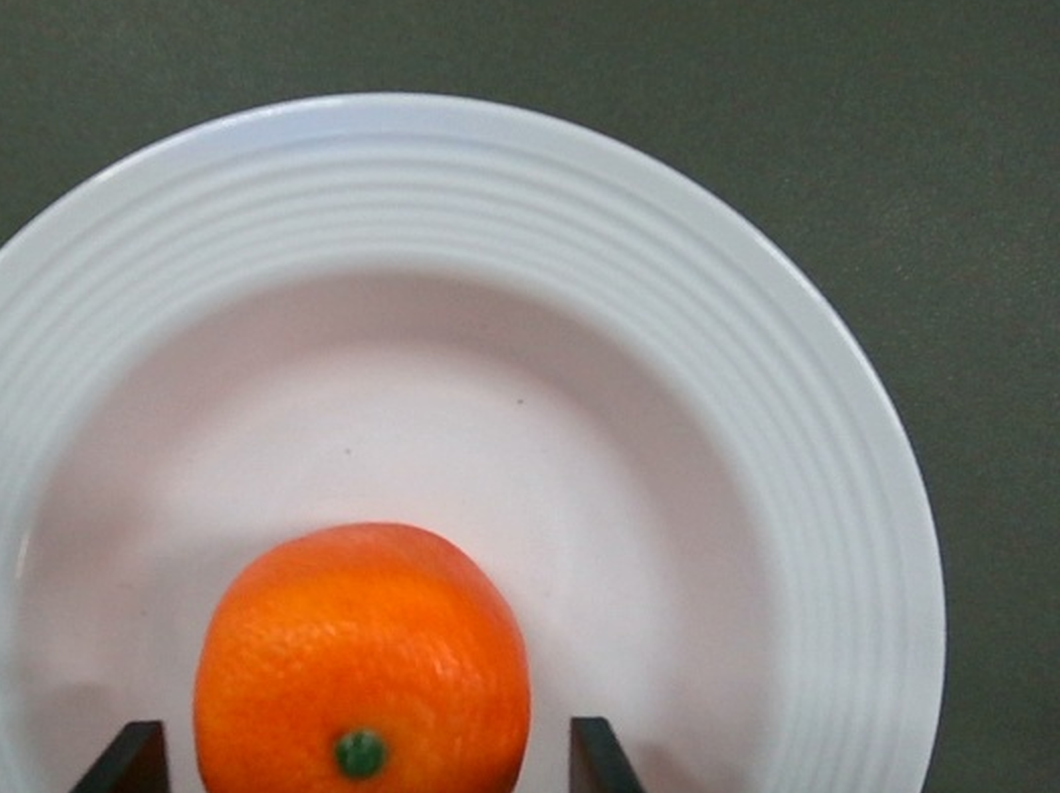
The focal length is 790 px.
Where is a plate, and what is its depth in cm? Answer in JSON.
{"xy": [374, 233], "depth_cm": 15.3}
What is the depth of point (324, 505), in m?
0.18
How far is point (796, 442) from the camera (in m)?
0.15
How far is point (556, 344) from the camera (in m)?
0.16
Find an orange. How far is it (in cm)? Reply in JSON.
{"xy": [362, 699], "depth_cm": 12.8}
